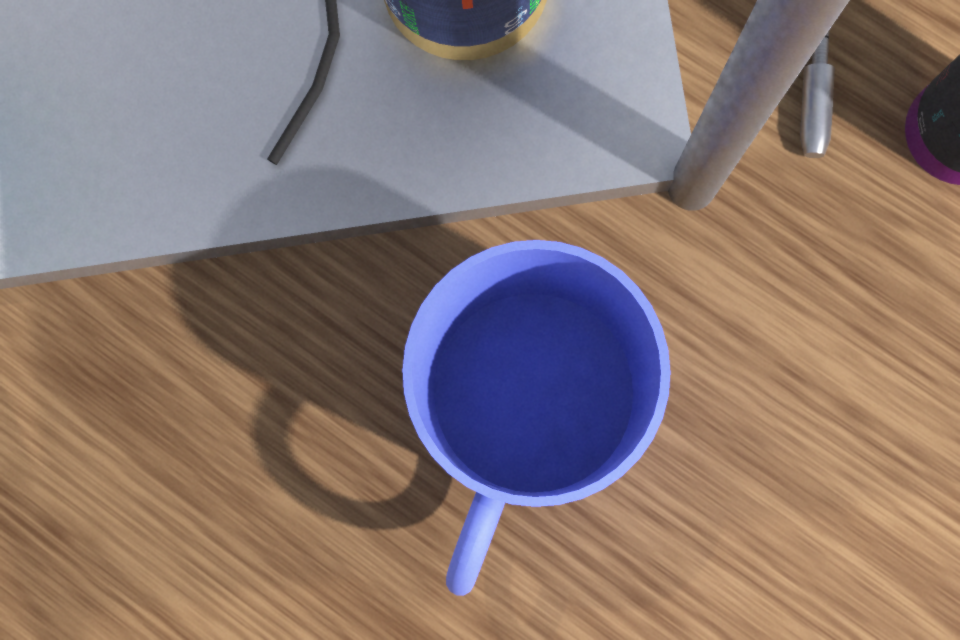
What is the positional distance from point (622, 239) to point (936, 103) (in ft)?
0.43

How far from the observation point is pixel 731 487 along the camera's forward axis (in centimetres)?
44.2

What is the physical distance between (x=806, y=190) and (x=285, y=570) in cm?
26.3

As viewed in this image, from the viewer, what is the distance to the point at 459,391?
0.45m

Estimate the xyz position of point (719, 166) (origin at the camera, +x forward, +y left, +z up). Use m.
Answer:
(0.393, -0.085, 0.054)

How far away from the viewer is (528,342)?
449 mm

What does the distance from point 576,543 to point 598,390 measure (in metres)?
0.06

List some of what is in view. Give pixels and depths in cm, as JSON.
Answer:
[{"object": "plug", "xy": [817, 103], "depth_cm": 45.0}]

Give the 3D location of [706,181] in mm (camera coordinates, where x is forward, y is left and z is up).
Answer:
(413, -84, 52)

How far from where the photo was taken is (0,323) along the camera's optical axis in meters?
0.46

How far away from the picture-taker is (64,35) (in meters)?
0.46

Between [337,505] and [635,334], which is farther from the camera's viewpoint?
[337,505]

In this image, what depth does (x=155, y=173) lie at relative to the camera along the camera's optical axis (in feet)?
1.48

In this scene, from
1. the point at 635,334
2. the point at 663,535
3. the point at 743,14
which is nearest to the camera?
the point at 635,334

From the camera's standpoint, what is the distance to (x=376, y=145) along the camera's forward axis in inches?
17.69

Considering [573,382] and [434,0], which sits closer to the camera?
[434,0]

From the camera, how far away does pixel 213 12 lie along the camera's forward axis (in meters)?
0.46

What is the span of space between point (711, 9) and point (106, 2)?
25.4 cm
